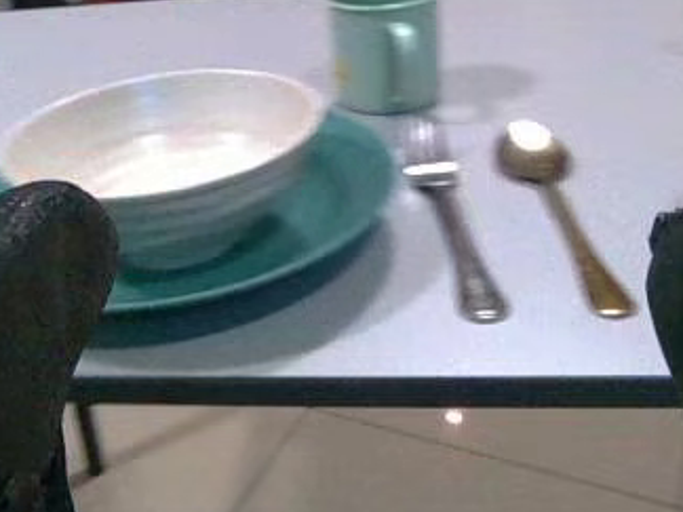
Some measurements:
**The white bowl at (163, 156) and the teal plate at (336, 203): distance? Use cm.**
They're about 9.8 centimeters apart.

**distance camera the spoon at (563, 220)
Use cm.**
I'd estimate 44.7 centimeters.

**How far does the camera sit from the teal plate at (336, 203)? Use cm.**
Looks like 43.8 centimeters.

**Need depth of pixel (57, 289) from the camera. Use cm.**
Approximately 8.5 centimeters.

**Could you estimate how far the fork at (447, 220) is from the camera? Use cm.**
About 45.5 centimeters.

